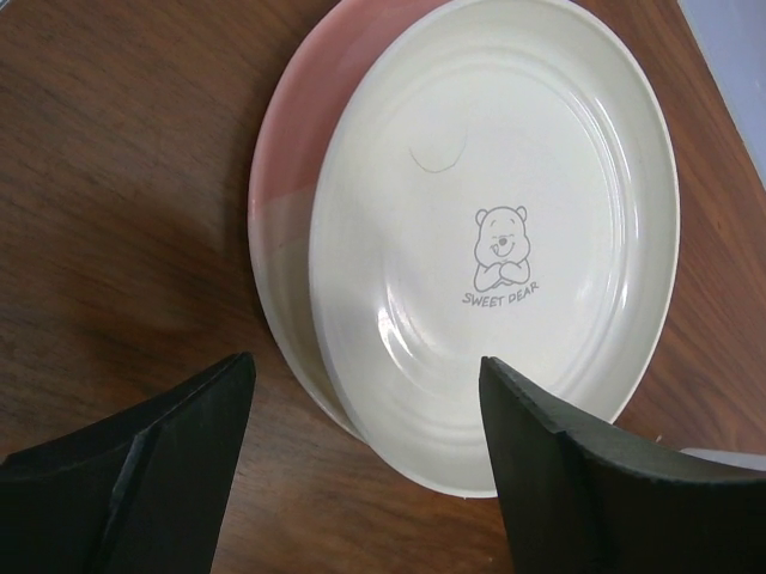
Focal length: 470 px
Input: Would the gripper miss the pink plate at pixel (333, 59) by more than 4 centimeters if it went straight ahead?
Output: yes
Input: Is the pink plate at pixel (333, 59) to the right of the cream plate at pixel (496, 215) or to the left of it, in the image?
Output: left
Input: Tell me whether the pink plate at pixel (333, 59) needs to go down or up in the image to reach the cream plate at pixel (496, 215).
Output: down
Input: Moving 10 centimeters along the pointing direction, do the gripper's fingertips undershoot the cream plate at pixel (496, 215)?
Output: no
